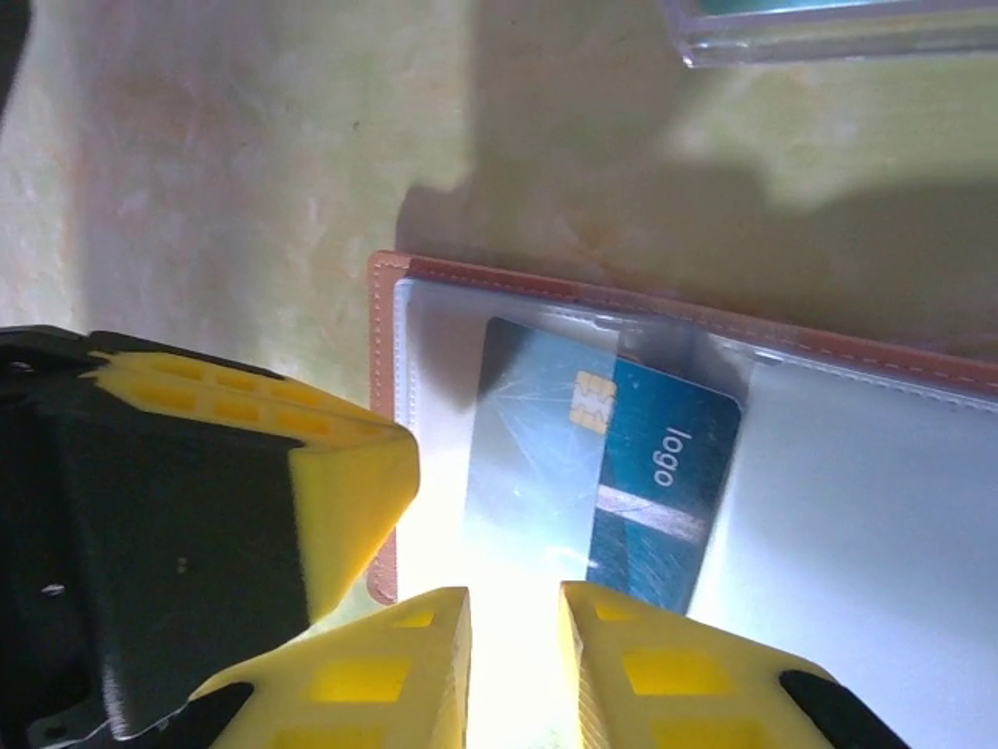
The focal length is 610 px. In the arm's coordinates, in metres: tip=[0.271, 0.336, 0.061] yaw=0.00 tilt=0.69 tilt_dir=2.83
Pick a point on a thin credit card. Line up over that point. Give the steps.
Thin credit card: at (601, 453)
Going straight down, the gripper lands at: (626, 522)
Gap right in the picture ≈ -0.005 m
Gap up in the picture ≈ 0.013 m
Picture right, in the arm's axes = (cos(yaw), sin(yaw)) = (cos(0.00), sin(0.00)) = (1.000, 0.000)
Picture up, in the arm's axes = (-sin(yaw), cos(yaw)) = (0.000, 1.000)
Move = gap right × picture right + gap up × picture up = -0.005 × (1.000, 0.000) + 0.013 × (0.000, 1.000) = (-0.005, 0.013) m
Target = tip + move = (0.271, 0.336) + (-0.005, 0.013) = (0.266, 0.349) m
Distance to move = √((-0.005)² + 0.013²) = 0.014 m
Lined up already (within 0.02 m)? 0.014 < 0.02, so yes
